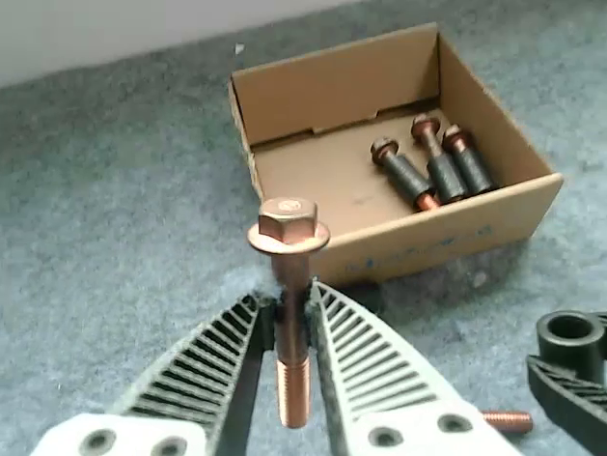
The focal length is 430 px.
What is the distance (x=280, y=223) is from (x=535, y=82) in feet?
1.074

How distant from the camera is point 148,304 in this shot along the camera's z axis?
0.262 meters

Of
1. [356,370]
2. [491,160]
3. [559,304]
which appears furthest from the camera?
[491,160]

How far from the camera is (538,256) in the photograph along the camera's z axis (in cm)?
25.6

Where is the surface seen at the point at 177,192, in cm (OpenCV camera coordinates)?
(-9.1, -2.5, 31.4)

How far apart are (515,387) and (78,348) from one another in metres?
0.236

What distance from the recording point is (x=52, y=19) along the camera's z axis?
0.384m

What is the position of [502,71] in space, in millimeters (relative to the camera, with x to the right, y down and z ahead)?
(162, -127, 355)

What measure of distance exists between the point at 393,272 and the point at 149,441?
0.644 feet

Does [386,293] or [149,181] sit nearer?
[386,293]

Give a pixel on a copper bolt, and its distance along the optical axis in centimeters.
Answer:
[289,329], 11.7 centimeters

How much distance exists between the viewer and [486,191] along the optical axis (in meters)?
0.267

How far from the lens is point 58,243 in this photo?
0.974ft

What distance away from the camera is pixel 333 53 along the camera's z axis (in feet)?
0.986

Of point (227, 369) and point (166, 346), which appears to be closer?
point (227, 369)

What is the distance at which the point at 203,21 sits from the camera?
0.416m

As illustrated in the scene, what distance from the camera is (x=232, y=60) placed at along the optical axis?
401 mm

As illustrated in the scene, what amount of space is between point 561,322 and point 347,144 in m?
0.214
